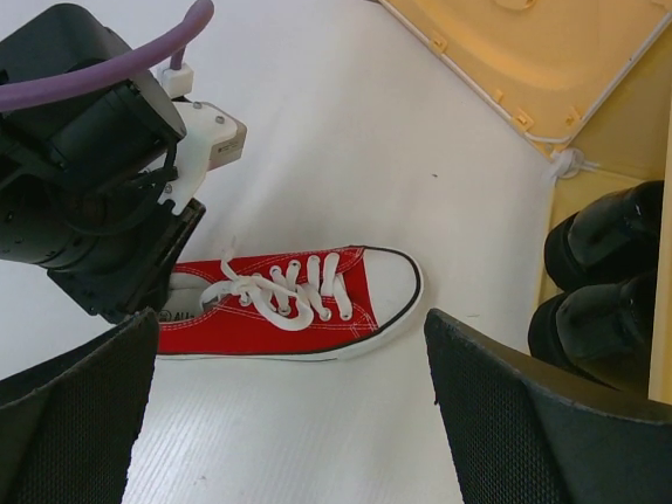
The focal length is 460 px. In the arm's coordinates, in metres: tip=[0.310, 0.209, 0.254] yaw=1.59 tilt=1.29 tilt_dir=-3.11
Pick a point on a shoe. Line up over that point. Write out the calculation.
Shoe: pixel (335, 303)
Where the gripper would land: (312, 405)
Gap right in the picture ≈ 0.021 m
Gap up in the picture ≈ 0.071 m
Picture right, in the arm's axes = (cos(yaw), sin(yaw)) = (cos(1.59), sin(1.59)) = (-0.019, 1.000)
Picture up, in the arm's axes = (-sin(yaw), cos(yaw)) = (-1.000, -0.019)
Move = gap right × picture right + gap up × picture up = 0.021 × (-0.019, 1.000) + 0.071 × (-1.000, -0.019) = (-0.071, 0.020) m
Goal = tip + move = (0.310, 0.209) + (-0.071, 0.020) = (0.239, 0.229) m
Length of the move = √((-0.071)² + 0.020²) = 0.074 m
Lined up before moving (within 0.02 m)? 0.074 ≥ 0.02, so no
